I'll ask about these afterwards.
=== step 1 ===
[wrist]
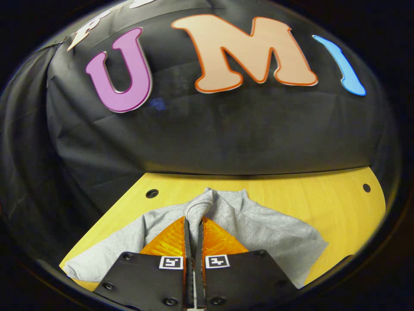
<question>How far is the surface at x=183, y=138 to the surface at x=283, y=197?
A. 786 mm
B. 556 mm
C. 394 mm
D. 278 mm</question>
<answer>C</answer>
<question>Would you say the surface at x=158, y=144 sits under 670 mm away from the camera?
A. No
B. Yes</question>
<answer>B</answer>
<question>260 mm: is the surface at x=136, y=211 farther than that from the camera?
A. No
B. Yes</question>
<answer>B</answer>
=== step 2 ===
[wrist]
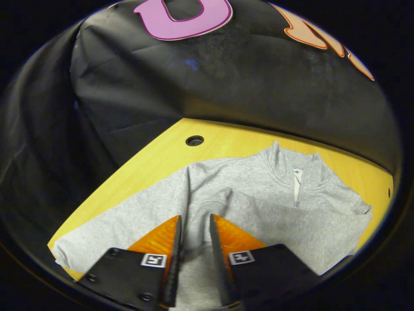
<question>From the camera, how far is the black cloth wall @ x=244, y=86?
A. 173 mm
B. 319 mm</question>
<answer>B</answer>
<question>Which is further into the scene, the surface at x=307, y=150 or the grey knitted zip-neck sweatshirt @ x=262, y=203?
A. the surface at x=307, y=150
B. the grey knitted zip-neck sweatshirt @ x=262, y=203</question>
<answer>A</answer>
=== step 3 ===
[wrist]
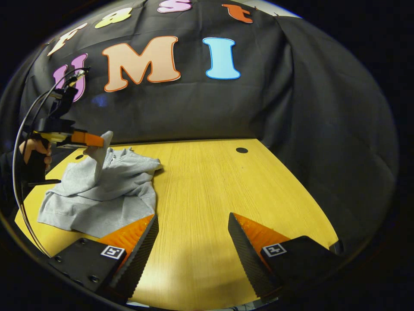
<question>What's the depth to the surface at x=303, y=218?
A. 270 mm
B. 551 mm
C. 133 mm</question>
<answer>A</answer>
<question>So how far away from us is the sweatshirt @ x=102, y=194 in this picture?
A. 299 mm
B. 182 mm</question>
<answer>A</answer>
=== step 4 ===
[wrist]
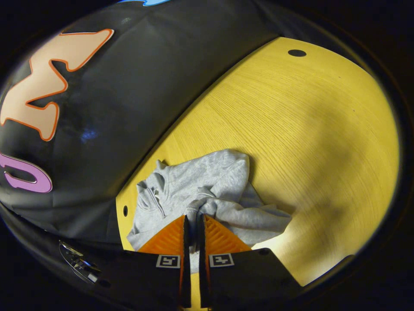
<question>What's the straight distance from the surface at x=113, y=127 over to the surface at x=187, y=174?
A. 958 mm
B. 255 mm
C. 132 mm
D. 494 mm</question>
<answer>B</answer>
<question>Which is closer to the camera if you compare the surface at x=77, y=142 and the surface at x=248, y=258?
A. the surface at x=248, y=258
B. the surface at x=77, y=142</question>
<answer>A</answer>
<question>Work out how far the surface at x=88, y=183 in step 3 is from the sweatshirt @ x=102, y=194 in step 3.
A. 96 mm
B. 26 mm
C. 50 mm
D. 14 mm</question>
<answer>A</answer>
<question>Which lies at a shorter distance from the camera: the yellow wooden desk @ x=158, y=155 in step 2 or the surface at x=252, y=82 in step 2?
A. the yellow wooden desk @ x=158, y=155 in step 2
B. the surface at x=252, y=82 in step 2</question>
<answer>B</answer>
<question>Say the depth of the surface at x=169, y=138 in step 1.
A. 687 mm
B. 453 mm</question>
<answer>B</answer>
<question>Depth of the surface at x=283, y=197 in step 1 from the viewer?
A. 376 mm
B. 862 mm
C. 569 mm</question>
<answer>A</answer>
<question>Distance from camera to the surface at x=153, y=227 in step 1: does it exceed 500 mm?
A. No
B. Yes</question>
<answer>A</answer>
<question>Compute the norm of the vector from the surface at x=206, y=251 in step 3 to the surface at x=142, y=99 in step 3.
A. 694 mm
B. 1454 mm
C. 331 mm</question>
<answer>A</answer>
